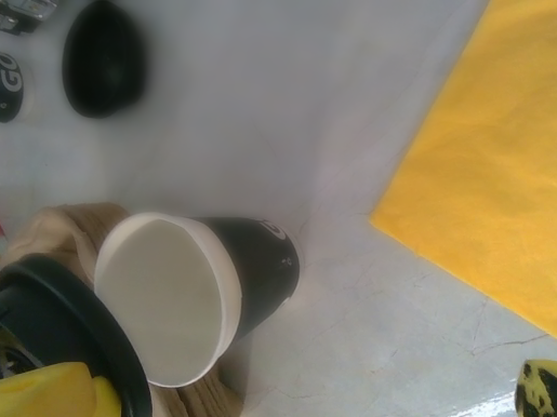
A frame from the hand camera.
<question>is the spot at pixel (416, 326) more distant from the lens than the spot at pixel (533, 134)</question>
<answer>yes</answer>
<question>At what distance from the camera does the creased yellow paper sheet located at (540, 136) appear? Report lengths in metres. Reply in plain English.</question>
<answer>Roughly 0.216 m.</answer>
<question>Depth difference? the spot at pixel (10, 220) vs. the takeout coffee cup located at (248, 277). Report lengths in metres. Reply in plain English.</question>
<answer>Just about 0.241 m.</answer>
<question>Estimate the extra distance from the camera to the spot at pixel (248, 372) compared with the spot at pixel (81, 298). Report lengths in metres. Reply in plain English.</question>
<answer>The spot at pixel (248, 372) is farther by 0.169 m.</answer>
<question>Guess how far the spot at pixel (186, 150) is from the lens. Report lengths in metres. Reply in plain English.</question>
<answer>Looks like 0.336 m.</answer>
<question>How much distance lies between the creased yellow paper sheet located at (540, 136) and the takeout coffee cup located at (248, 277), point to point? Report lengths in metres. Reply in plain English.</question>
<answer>0.168 m or so.</answer>
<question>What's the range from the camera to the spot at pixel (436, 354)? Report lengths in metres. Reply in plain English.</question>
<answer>That's 0.251 m.</answer>
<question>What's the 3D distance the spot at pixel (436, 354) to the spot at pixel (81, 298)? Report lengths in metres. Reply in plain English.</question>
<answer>It comes to 0.202 m.</answer>
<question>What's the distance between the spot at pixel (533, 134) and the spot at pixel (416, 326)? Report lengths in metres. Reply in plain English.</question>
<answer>Just about 0.128 m.</answer>
